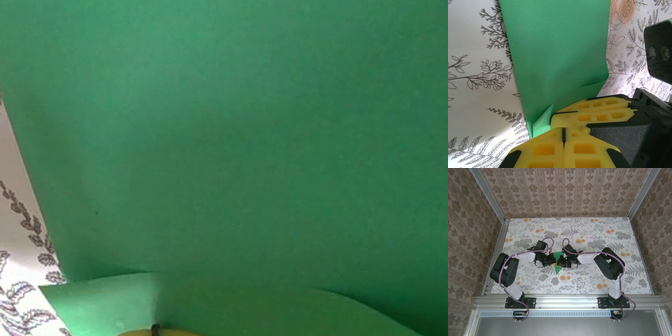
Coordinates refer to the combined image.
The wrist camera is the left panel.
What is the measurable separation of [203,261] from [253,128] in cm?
2.4

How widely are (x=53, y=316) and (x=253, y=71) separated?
3.14 inches

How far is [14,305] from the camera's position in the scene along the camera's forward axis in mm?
125

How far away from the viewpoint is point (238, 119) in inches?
2.61

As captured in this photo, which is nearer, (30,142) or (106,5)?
(106,5)

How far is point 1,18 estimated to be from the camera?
0.09 metres

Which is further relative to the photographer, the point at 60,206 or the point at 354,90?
the point at 60,206

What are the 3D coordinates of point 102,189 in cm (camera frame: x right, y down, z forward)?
(-2.0, 0.3, 8.6)

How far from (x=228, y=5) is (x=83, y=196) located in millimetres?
44

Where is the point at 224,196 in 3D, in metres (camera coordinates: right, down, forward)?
(0.000, 0.004, 0.072)

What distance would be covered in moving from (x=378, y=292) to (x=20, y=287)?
0.09 meters

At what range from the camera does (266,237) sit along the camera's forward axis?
0.07 metres

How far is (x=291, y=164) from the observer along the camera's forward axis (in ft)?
0.21

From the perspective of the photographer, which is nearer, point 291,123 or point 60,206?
point 291,123

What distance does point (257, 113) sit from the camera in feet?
0.21

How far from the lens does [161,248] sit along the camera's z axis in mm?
84

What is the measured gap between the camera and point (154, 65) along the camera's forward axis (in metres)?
0.07
